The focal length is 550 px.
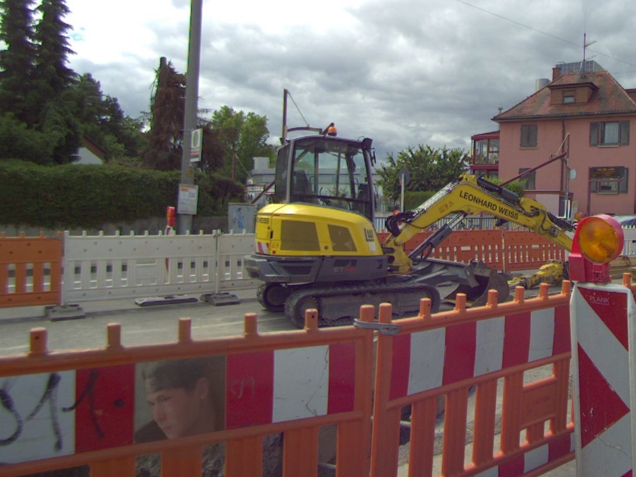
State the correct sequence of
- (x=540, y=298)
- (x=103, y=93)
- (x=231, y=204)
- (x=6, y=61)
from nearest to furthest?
(x=540, y=298)
(x=231, y=204)
(x=6, y=61)
(x=103, y=93)

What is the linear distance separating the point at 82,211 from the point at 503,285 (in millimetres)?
12324

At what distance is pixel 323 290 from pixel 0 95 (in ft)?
57.5

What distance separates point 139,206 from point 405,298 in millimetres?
11371

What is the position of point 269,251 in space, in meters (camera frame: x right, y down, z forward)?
(-0.60, 0.16, 7.29)

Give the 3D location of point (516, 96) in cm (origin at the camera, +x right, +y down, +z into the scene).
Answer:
(1424, -980, 3758)

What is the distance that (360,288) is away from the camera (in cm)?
742

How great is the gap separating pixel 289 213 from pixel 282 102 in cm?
1311

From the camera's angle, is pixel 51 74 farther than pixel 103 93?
No

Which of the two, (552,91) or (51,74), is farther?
(552,91)

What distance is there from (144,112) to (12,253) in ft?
42.6

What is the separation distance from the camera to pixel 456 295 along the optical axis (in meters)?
8.98

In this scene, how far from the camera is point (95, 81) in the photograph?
264 feet

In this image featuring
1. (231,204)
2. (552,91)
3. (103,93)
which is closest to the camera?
(231,204)

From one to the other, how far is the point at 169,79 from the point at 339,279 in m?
14.6

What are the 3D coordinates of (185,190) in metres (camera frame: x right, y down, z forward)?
(-3.83, -1.38, 16.95)

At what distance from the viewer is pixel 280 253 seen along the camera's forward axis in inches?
282

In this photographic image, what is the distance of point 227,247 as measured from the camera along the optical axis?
9532mm

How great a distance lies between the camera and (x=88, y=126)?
60.3 m

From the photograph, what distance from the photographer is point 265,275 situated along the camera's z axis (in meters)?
7.21

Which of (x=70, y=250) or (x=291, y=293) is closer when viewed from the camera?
(x=291, y=293)

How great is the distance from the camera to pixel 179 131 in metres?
19.1

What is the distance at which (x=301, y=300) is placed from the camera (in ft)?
23.1
